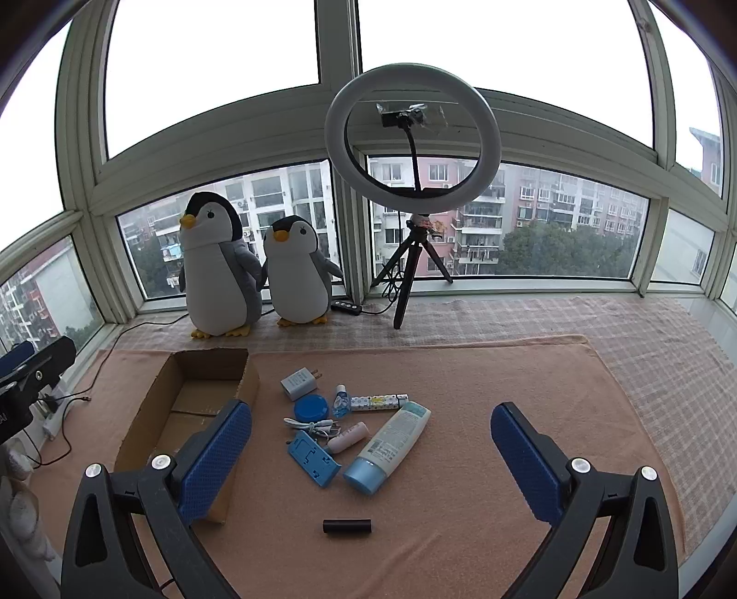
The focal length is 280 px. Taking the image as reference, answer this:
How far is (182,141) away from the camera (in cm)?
39.5

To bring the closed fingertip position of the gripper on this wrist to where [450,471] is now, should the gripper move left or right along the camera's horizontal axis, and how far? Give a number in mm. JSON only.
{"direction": "right", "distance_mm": 95}

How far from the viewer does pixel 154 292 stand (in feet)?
2.208

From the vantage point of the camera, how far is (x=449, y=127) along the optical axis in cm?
39.9

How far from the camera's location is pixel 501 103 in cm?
36.6

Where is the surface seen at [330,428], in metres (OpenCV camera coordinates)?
(-0.051, 0.143, 0.351)

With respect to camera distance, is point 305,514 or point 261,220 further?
point 261,220

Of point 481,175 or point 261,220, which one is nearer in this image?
point 481,175

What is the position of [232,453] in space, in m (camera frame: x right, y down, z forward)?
(-0.050, 0.049, 0.087)

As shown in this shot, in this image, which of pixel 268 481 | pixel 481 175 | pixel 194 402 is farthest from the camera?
pixel 194 402

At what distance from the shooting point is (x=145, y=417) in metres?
0.310

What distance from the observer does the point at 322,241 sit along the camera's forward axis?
1.963ft

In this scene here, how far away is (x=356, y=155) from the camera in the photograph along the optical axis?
0.448 m

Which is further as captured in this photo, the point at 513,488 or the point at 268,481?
the point at 268,481

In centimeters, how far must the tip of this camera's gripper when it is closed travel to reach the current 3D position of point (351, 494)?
22.8

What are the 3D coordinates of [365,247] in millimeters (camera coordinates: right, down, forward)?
(-10, -148, 569)

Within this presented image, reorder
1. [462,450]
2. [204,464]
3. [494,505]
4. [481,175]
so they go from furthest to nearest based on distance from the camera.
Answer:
[481,175], [462,450], [494,505], [204,464]

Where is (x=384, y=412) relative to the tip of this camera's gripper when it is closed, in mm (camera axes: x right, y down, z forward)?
(19, 93, 254)

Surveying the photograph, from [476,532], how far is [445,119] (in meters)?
0.578

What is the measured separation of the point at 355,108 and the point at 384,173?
16.1cm

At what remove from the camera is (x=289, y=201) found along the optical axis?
1.798 ft

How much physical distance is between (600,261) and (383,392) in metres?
0.739

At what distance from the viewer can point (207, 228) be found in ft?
1.483

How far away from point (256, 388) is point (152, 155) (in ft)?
1.781

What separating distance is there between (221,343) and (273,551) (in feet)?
1.392

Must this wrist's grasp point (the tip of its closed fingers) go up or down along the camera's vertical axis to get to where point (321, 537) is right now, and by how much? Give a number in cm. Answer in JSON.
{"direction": "down", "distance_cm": 19.9}

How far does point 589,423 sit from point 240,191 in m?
0.780
